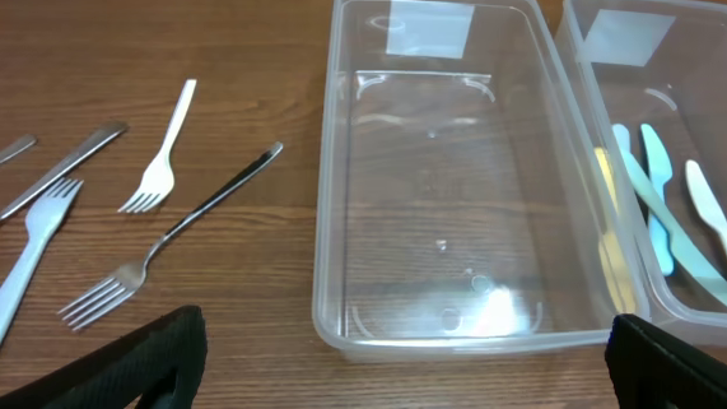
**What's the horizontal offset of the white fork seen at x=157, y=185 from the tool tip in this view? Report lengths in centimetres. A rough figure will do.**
Left: 21 centimetres.

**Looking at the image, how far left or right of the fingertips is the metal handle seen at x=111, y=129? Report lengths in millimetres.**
Left: 271 millimetres.

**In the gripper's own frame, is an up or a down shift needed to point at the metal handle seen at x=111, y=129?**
Down.

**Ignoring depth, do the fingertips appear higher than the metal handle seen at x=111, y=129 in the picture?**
No.

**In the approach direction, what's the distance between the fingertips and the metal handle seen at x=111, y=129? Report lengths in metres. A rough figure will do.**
About 0.28 metres.

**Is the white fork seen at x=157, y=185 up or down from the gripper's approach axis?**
Down.

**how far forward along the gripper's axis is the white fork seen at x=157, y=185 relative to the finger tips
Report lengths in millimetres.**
About 238 millimetres.

